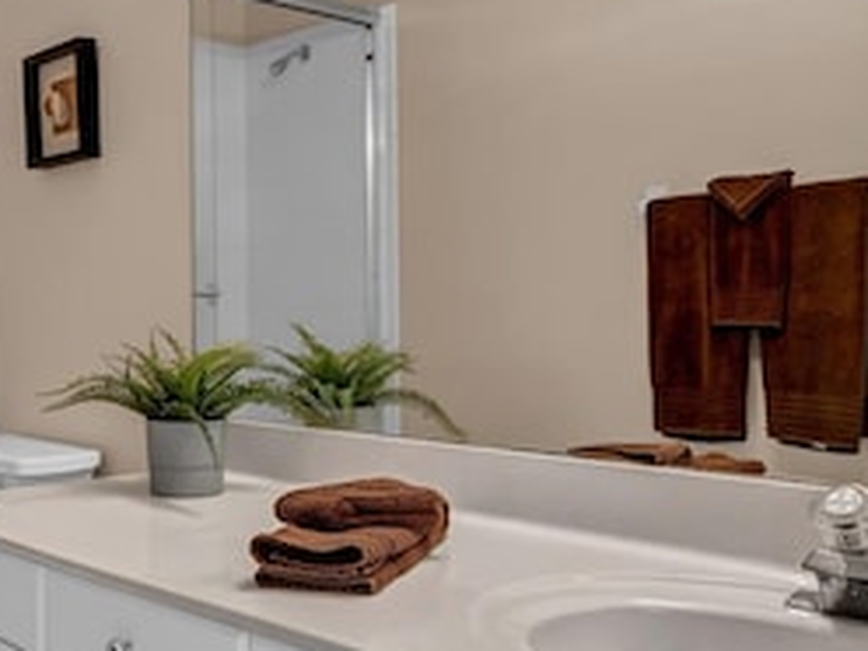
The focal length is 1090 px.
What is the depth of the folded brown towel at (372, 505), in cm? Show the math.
Edges: (277, 498), (450, 514)
True span ≈ 21.2 cm
Span in pixels = √((450 − 277)² + (514 − 498)²) = 174 px
Distance from the camera = focal length × true span ÷ span in pixels = 1090 × 21.2 ÷ 174 = 132.8 cm
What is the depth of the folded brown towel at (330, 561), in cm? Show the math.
Edges: (249, 555), (428, 555)
True span ≈ 19.4 cm
Span in pixels = 428 − 249 = 179 px
Distance from the camera = focal length × true span ÷ span in pixels = 1090 × 19.4 ÷ 179 = 118.1 cm
